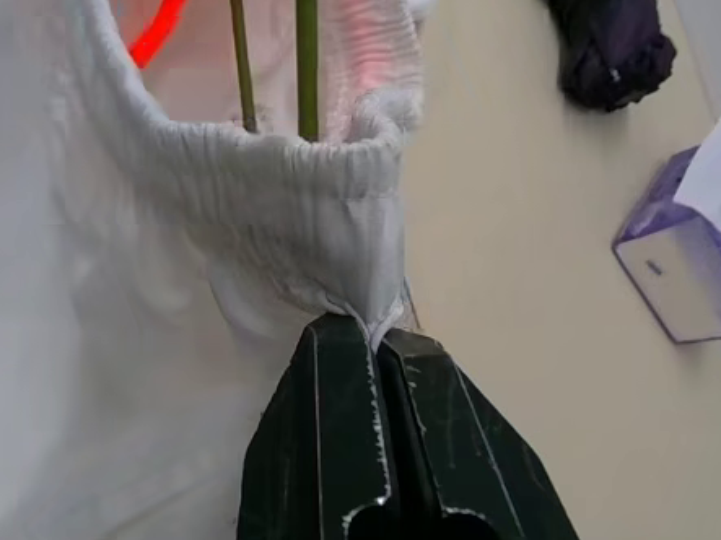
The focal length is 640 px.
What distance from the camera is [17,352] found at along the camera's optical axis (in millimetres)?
204

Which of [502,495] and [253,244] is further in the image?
[253,244]

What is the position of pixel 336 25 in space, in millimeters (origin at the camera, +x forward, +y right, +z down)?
(128, -5, -48)

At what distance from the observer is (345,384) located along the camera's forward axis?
0.071m

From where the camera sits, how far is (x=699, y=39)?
56.5 cm

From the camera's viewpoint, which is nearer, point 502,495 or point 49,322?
point 502,495

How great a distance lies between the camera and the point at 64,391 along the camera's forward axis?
0.207 m

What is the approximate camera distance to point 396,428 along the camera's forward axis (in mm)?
71

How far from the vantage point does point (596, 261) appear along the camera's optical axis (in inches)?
17.17

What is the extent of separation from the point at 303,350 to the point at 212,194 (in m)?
0.031

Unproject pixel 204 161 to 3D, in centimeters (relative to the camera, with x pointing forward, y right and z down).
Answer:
(9.0, -2.2, -1.5)

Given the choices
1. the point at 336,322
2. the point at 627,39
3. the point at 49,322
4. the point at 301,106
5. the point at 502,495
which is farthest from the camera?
the point at 627,39

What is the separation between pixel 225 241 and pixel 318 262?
0.021 m

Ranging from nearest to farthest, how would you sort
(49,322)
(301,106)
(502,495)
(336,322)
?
(502,495), (336,322), (301,106), (49,322)

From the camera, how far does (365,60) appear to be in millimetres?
126

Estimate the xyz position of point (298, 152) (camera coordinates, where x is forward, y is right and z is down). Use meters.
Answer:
(0.081, -0.008, -0.015)

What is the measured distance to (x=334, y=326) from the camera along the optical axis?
82 mm

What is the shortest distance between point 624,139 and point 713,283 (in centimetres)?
12.7

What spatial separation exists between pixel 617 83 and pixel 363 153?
1.316 ft

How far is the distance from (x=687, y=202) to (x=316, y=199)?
0.392 m

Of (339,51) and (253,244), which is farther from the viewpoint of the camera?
(339,51)

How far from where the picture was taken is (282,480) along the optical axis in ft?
0.203
